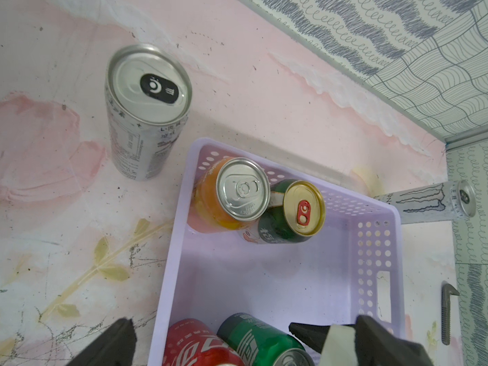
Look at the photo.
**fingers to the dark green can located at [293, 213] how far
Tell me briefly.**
My estimate: 150 millimetres.

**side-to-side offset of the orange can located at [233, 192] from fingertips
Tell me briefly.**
10 millimetres left, more or less.

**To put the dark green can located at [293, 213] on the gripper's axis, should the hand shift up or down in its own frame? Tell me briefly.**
The gripper should go down.

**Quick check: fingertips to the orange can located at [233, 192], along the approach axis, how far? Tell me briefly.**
Roughly 122 millimetres ahead of the tips.

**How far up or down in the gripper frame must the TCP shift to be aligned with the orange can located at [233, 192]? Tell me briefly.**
Move 2 millimetres up.

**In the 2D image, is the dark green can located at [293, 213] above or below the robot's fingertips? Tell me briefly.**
The dark green can located at [293, 213] appears above the robot's fingertips in the 2D image.

